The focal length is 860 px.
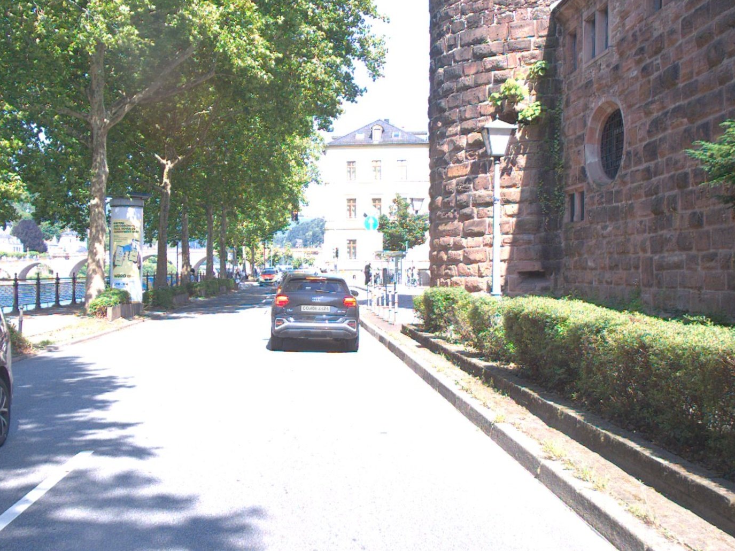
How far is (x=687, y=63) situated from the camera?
707 inches

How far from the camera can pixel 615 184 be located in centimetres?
2201

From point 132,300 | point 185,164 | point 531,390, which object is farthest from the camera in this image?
point 185,164

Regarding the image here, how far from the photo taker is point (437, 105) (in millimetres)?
28459

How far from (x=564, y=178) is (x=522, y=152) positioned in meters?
1.44

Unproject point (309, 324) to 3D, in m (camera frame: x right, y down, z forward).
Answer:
(-1.12, 0.88, 16.45)

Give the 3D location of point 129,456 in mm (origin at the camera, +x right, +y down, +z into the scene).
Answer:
(-1980, 1442, 7108)

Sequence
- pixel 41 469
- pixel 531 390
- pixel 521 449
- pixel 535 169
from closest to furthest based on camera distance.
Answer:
pixel 41 469
pixel 521 449
pixel 531 390
pixel 535 169

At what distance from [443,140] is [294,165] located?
2926cm

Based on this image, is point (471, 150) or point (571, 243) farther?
point (471, 150)

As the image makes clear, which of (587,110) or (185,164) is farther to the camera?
(185,164)

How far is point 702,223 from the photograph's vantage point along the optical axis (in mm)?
17355

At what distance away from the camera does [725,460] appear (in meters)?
5.76

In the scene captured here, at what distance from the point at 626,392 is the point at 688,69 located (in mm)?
12717

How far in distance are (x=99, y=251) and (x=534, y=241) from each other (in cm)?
1382

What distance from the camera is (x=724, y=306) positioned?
16.6m

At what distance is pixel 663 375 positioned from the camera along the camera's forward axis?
6.29 m

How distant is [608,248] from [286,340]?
9.59 meters

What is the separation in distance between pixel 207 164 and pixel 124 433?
45.5 metres

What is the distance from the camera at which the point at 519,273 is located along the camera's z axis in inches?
1036

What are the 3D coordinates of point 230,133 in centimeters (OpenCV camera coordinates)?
(-812, -803, 5072)

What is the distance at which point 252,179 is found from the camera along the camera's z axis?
63830mm

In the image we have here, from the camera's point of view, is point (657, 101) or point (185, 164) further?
point (185, 164)
